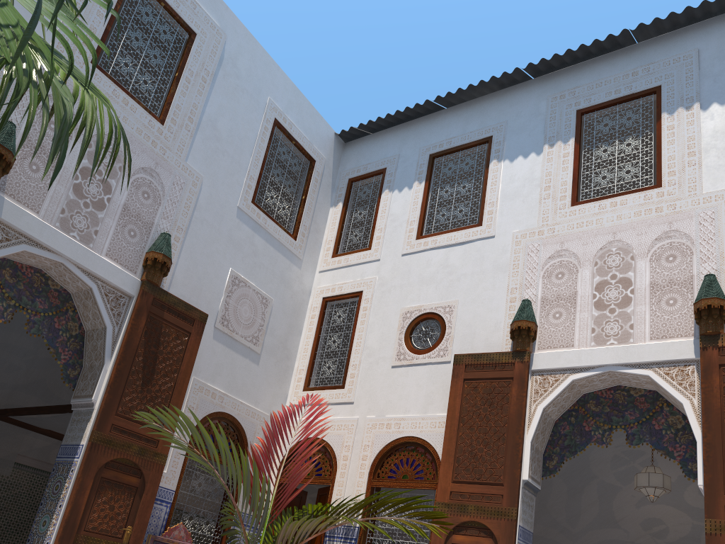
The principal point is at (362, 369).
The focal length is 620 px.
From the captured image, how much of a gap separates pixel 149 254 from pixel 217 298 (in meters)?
0.74

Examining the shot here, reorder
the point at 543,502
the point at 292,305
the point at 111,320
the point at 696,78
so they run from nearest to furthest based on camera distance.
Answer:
the point at 111,320 < the point at 696,78 < the point at 292,305 < the point at 543,502

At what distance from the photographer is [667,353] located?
3953 mm

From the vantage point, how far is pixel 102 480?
13.3 ft

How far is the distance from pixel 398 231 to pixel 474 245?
2.79 ft

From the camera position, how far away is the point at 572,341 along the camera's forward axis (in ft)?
14.3

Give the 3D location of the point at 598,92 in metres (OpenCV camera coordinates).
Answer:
(1.94, -2.28, 5.11)

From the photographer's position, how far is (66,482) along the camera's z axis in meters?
3.97

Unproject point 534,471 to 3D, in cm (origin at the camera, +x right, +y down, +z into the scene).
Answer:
(118, 70, 426)

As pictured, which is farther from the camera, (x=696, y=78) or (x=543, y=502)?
(x=543, y=502)

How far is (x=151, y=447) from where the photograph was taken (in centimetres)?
433

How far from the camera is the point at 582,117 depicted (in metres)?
5.23

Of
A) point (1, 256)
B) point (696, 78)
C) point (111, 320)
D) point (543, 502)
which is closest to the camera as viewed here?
point (1, 256)

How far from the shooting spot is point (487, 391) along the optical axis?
14.7 ft

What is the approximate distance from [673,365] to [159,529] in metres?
3.67

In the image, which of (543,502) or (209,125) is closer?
(209,125)

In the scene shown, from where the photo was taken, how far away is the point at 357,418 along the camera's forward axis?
16.9ft

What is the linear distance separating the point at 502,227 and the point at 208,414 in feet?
9.28

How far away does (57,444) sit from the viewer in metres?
6.73

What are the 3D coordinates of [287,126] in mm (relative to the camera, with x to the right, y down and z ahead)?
(-726, -2343, 5969)

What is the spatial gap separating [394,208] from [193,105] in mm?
1993

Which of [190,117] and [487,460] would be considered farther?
[190,117]

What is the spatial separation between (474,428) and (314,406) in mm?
1182
